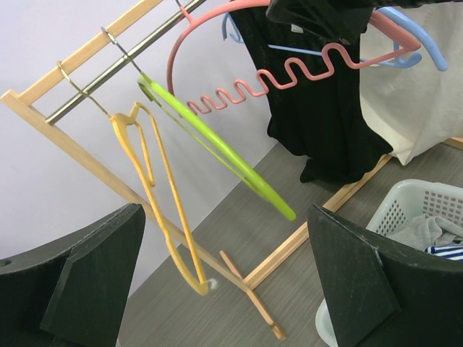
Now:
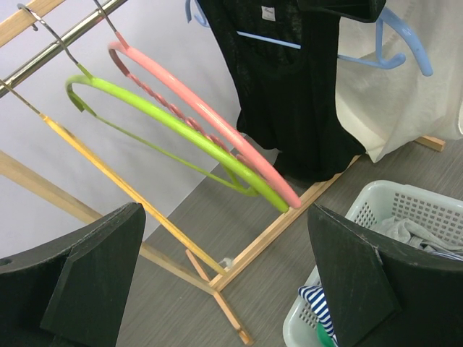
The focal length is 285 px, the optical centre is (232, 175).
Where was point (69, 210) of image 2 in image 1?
[126, 198]
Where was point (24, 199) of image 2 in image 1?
[79, 199]
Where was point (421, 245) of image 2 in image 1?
[454, 241]
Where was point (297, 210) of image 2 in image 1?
hidden
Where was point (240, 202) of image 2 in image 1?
[271, 206]
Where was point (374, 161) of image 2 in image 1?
[403, 164]
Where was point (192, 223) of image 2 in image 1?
[225, 227]
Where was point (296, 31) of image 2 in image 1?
[322, 40]
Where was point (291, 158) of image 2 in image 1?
[320, 162]
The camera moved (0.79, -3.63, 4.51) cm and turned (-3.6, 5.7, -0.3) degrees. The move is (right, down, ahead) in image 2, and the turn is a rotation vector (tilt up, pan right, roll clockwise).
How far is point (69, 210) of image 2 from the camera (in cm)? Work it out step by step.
Same point in image 1: (126, 198)
Lens distortion: small
Corrected for the turn = (126, 198) rotated by (3.6, -5.7, 0.3) degrees = (93, 180)
Parallax in y = 180 − 210 = -30 px
Pixels from centre = 180 − 175 = 5 px
Depth = (focal length × move down − pixels from centre × move ahead) ÷ parallax = (285 × (-3.63) − 5 × 4.51) ÷ (-30) = (-1034.55 − 22.55) ÷ (-30) = -1057.1 ÷ (-30) = 35.2 cm
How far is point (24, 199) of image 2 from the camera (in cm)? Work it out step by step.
Same point in image 1: (79, 199)
Lens distortion: small
Corrected for the turn = (79, 199) rotated by (3.6, -5.7, 0.3) degrees = (41, 181)
Parallax in y = 181 − 199 = -18 px
Pixels from centre = 181 − 175 = 6 px
Depth = (focal length × move down − pixels from centre × move ahead) ÷ parallax = (285 × (-3.63) − 6 × 4.51) ÷ (-18) = (-1034.55 − 27.06) ÷ (-18) = -1061.61 ÷ (-18) = 59.0 cm
